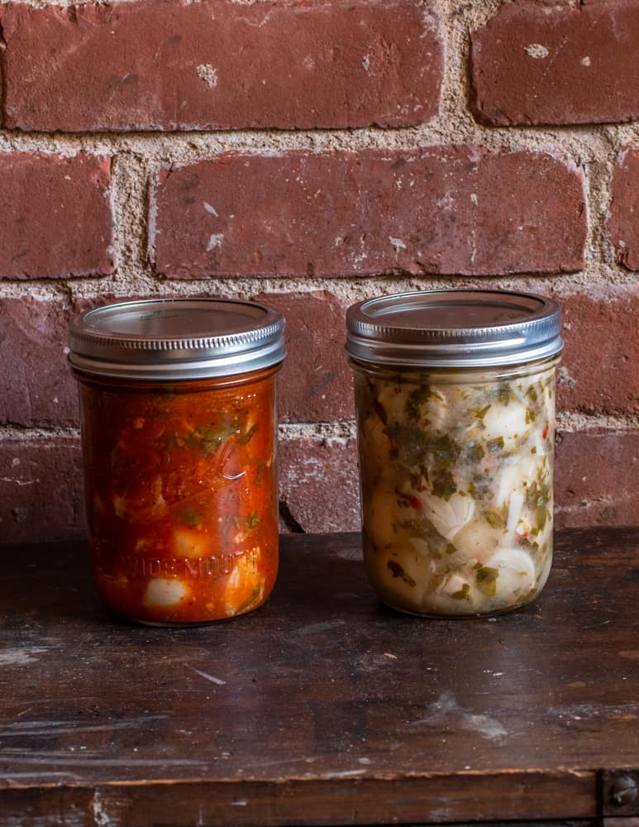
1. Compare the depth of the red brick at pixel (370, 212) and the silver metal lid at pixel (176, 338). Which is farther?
The red brick is more distant.
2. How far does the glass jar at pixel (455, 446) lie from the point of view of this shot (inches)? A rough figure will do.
26 in or so.
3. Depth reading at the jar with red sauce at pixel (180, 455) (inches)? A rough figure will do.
I'd say 26 in.
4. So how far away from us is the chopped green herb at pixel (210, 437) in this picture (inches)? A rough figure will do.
Approximately 26 in.
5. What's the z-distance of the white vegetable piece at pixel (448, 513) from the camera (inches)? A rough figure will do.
Its depth is about 26 in.
